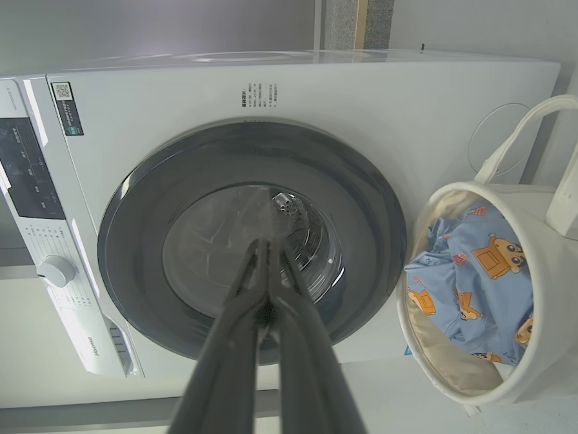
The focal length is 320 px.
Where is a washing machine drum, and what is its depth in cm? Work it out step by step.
Position in the image: (248, 181)
Endpoints: (98, 253), (404, 219)
Size in pixels = √((404 − 98)² + (253 − 219)²) = 308 px
True size ≈ 45.1 cm
Distance from the camera = focal length × true size / size in pixels = 320 × 45.1 / 308 = 46.9 cm
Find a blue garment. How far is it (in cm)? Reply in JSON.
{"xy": [468, 276], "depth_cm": 39.0}
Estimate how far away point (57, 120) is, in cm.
40.1
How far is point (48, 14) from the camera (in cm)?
116.7
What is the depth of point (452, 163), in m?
0.481
